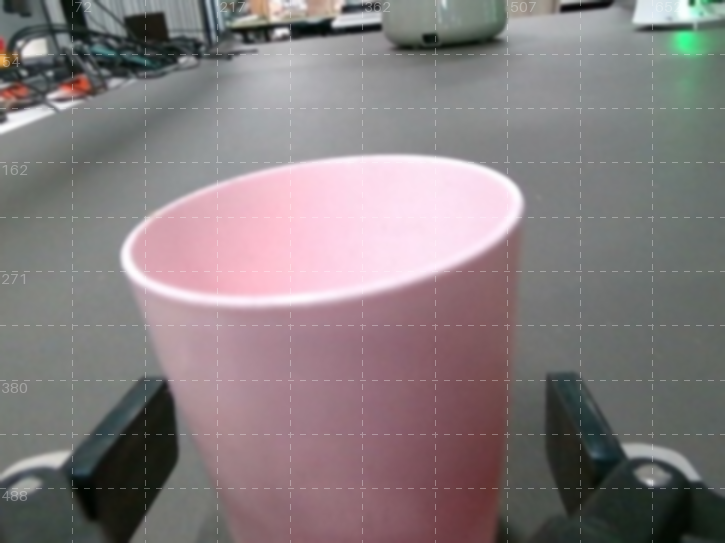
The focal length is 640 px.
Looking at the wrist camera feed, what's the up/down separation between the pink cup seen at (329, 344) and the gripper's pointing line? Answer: up: 4.5cm
